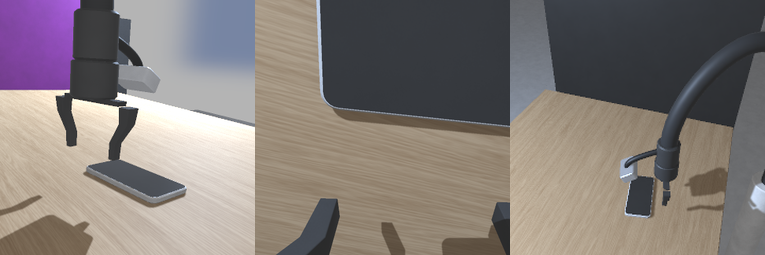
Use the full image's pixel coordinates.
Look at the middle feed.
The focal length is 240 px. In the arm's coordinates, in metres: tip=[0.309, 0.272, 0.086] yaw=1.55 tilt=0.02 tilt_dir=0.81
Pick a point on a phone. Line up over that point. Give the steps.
Phone: pixel (452, 60)
Where the gripper would land: (410, 152)
Error right in the picture ~ 0.017 m
Error up in the picture ~ 0.059 m
Picture right, in the arm's axes = (cos(yaw), sin(yaw)) = (cos(1.55), sin(1.55)) = (0.021, 1.000)
Picture up, in the arm's axes = (-sin(yaw), cos(yaw)) = (-1.000, 0.021)
Move = error right * picture right + error up * picture up = 0.017 * (0.021, 1.000) + 0.059 * (-1.000, 0.021) = (-0.059, 0.018) m
Goal = tip + move = (0.309, 0.272) + (-0.059, 0.018) = (0.250, 0.290) m
Distance to move = sqrt((-0.059)**2 + 0.018**2) = 0.062 m
Lined up before the move (within 0.02 m)? 0.062 >= 0.02, so no
